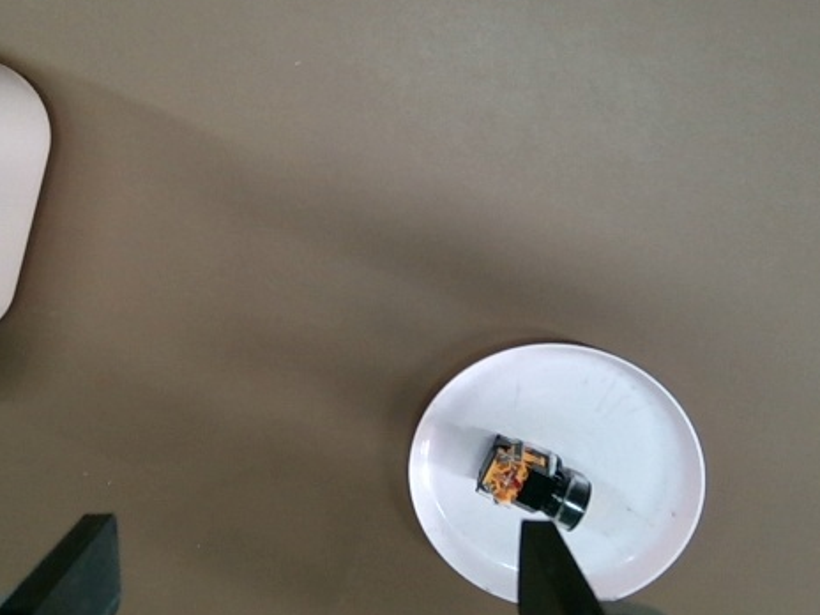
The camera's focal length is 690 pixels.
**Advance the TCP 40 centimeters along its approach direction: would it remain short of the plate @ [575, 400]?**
No.

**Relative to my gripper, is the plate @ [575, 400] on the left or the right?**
To bring the tool in line with the plate @ [575, 400], nudge it right.

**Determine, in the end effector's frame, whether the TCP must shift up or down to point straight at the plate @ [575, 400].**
To aim directly at the plate @ [575, 400], the end effector must shift, in its own frame, down.

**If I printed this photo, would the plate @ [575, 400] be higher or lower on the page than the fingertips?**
In the photo, the plate @ [575, 400] appears higher than the fingertips.

